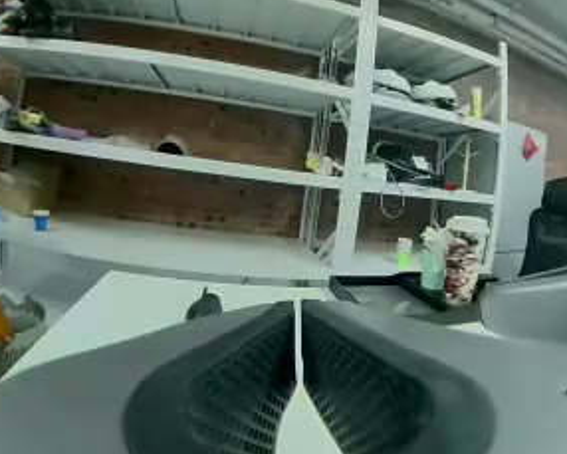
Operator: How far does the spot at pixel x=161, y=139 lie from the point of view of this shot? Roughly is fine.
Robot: 1.7 meters.
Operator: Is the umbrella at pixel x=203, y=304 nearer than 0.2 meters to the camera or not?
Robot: No.
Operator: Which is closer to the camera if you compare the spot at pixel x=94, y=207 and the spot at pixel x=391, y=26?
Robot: The spot at pixel x=391, y=26.
